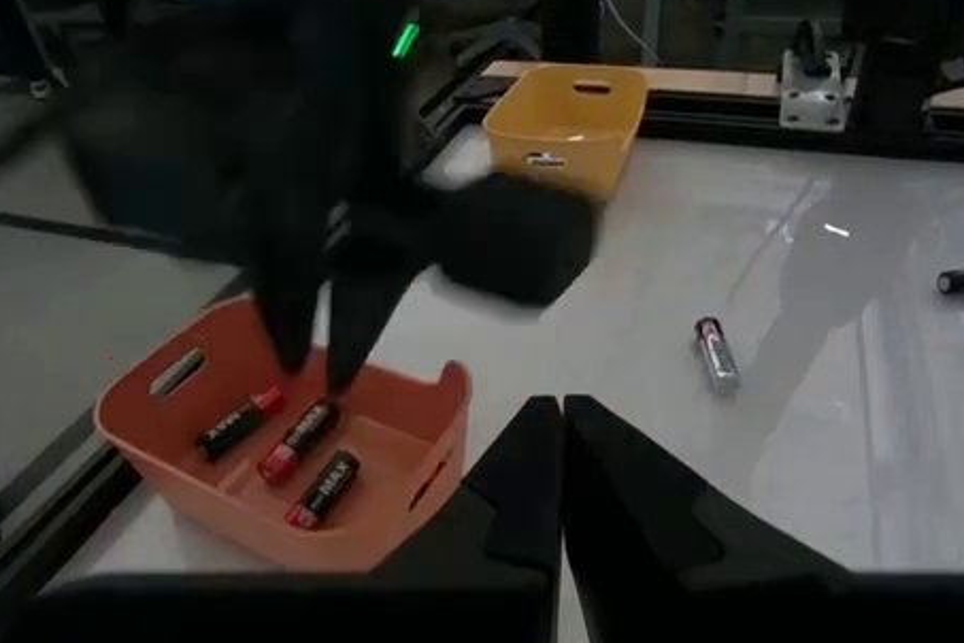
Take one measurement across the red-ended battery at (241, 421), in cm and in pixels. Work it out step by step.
Physical span: about 4.8 cm
Opposite edges: (200, 453), (280, 393)
Span in the image = sqrt((280 - 200)^2 + (453 - 393)^2) = 100 px
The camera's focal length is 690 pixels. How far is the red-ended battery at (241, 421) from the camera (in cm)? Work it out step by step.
Depth = focal length * physical span / span in the image = 690 * 4.8 / 100 = 33.1 cm
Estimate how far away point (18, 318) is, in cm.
192.9
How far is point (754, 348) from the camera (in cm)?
38.6
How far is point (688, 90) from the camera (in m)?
0.651
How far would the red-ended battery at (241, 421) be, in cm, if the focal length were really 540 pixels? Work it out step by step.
Depth = focal length * physical span / span in the image = 540 * 4.8 / 100 = 25.9 cm
